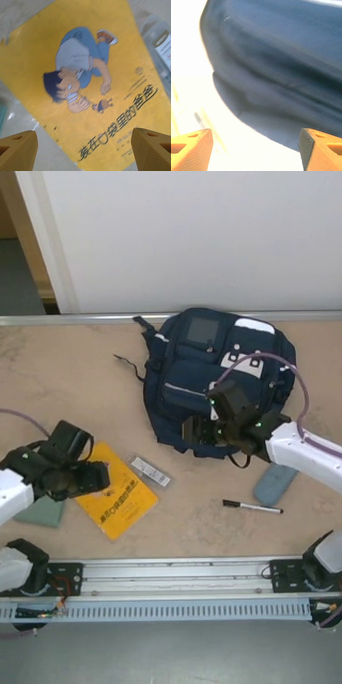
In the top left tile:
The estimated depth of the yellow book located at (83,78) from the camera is 151 mm.
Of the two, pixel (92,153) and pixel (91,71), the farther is pixel (92,153).
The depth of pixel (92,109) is 161 mm.
